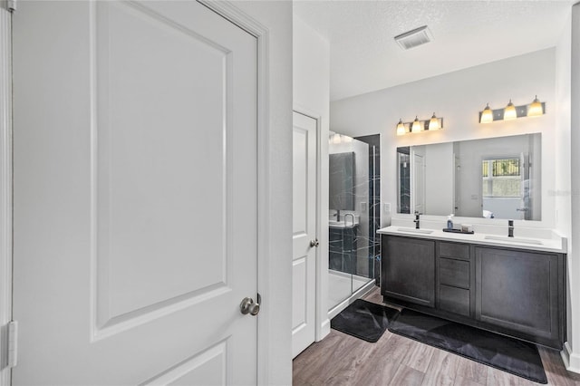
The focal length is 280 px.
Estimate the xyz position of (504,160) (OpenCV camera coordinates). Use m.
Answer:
(2.22, -0.33, 2.87)

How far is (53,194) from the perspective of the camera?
65 centimetres

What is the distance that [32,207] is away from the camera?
619mm

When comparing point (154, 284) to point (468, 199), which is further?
point (468, 199)

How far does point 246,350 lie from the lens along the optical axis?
1.10 meters

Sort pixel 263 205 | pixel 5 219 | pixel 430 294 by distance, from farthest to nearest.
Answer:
1. pixel 430 294
2. pixel 263 205
3. pixel 5 219

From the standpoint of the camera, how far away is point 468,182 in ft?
10.0

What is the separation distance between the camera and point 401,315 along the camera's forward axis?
288 centimetres

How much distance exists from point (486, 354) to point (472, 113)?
7.71ft

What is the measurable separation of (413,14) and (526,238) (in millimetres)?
2311

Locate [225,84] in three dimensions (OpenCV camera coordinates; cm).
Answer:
(-24, -40, 103)

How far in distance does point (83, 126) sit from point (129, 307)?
0.50m

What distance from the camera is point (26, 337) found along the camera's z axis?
0.61m

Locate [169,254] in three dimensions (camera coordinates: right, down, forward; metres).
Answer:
(-0.38, 0.19, 0.87)

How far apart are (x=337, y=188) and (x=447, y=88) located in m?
1.72

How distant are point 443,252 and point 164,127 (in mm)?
2820

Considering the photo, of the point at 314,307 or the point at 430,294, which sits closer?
the point at 314,307

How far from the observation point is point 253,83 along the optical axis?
113 cm

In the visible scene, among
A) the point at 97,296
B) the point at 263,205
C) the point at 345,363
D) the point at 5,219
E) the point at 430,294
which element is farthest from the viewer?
the point at 430,294

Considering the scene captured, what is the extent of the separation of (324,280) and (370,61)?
2228mm

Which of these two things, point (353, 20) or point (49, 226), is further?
point (353, 20)

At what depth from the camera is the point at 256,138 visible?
1.15 m

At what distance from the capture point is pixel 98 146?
719 mm
